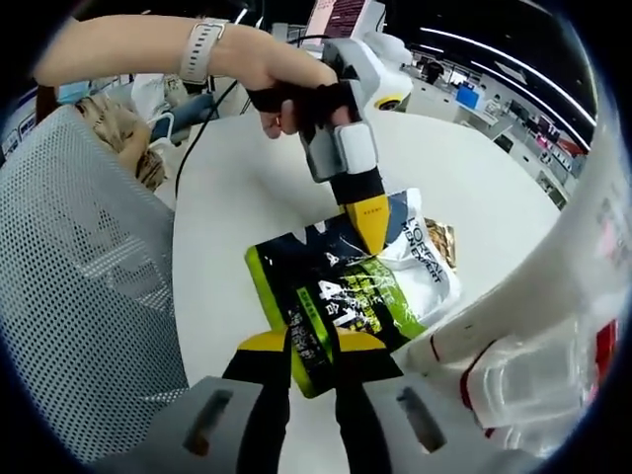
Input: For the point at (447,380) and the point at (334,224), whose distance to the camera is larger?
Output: point at (334,224)
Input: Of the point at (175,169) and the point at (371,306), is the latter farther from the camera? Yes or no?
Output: no
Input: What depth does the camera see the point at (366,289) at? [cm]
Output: 14.4
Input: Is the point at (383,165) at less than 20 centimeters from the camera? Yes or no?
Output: no
